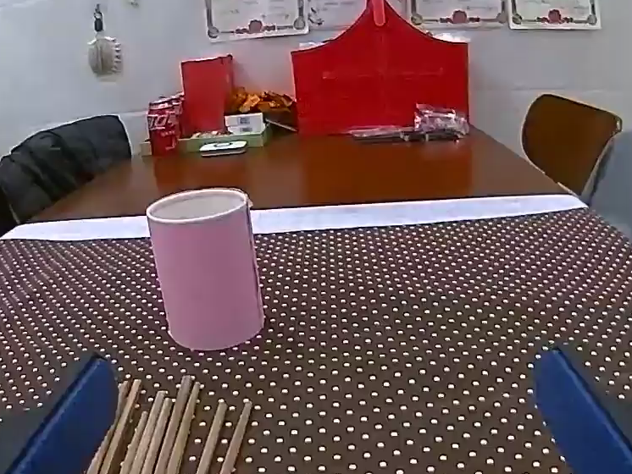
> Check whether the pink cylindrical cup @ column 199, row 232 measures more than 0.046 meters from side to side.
yep
